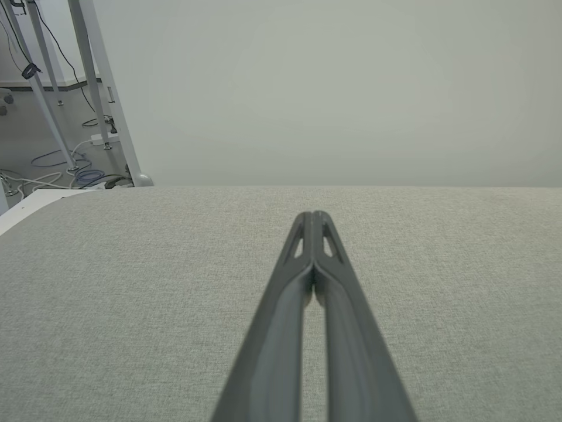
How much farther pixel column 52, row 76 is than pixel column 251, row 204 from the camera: 1880 millimeters.
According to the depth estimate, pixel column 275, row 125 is 641 millimeters from the camera.
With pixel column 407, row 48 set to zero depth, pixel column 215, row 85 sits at 86 millimeters.
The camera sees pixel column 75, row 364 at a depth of 232 millimeters.
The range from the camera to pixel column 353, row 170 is 687 millimeters.
